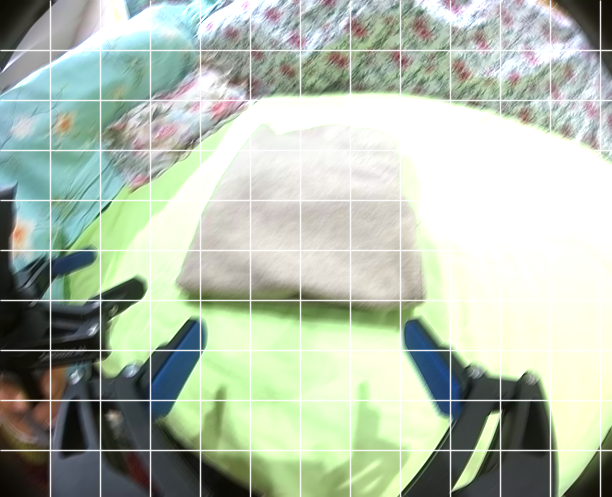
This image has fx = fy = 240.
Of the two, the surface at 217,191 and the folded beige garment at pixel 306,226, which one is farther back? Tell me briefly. The surface at 217,191, I'd say.
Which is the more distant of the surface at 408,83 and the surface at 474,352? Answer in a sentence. It's the surface at 408,83.
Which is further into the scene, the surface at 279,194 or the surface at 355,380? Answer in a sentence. The more distant is the surface at 279,194.
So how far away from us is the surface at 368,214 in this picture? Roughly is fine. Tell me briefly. Estimated at 0.21 m.
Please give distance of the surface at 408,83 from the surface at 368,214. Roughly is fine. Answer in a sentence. They're about 0.45 m apart.
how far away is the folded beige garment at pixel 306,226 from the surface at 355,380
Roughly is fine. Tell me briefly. Estimated: 0.14 m.
